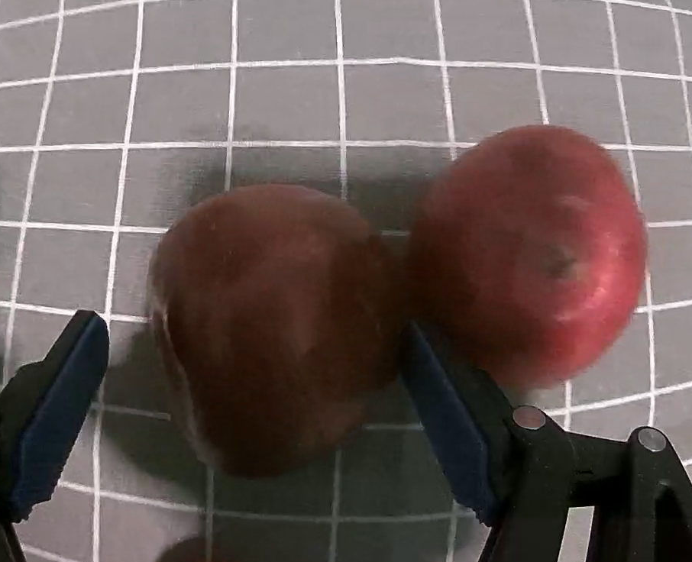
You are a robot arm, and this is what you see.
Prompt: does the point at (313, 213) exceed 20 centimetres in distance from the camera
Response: No

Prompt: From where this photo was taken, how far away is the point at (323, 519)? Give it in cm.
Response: 14.1 centimetres

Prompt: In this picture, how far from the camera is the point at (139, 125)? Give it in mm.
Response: 156 millimetres

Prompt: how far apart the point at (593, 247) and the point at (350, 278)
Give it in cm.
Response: 5.6 centimetres

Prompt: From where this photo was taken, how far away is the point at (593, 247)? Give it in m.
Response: 0.097 metres

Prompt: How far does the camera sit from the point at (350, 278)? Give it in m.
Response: 0.095 metres

